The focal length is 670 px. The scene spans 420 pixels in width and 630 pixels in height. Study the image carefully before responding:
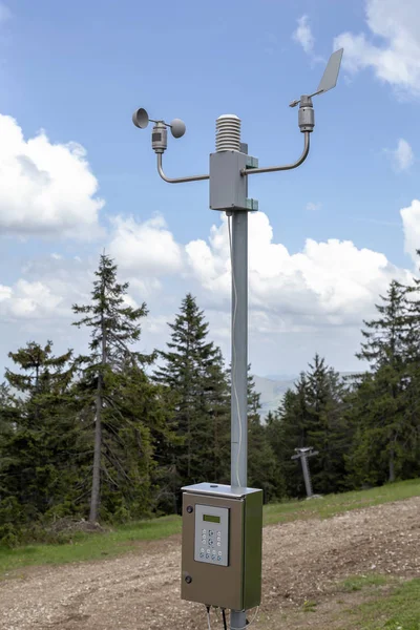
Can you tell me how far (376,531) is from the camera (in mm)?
11086

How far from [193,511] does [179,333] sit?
3513cm

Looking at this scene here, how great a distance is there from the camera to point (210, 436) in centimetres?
3584

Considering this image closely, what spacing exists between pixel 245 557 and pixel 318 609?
3.84 m

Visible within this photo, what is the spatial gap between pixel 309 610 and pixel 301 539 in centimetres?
411

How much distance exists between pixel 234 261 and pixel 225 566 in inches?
77.2

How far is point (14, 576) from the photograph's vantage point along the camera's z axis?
11.3 m

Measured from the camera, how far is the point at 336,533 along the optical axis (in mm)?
11500

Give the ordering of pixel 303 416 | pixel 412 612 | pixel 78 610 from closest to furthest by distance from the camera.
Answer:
pixel 412 612 < pixel 78 610 < pixel 303 416

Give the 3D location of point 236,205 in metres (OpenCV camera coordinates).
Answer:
(0.17, -0.70, 4.24)

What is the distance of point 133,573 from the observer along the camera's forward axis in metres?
10.3

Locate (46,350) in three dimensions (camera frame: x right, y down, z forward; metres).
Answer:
(-5.82, 1.25, 23.78)

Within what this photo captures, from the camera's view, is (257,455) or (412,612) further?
(257,455)

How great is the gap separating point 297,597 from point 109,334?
11.8m

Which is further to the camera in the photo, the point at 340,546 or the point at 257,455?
the point at 257,455

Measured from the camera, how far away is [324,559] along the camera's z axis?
968 centimetres

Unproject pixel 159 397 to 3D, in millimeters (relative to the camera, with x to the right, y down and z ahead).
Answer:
(-1565, 2534, 20500)

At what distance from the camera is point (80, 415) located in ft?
61.9

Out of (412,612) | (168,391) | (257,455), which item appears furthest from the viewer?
(257,455)

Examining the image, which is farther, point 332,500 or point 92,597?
point 332,500

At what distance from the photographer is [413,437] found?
29.3 metres

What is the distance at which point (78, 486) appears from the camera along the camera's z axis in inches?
787

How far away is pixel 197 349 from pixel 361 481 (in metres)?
12.7
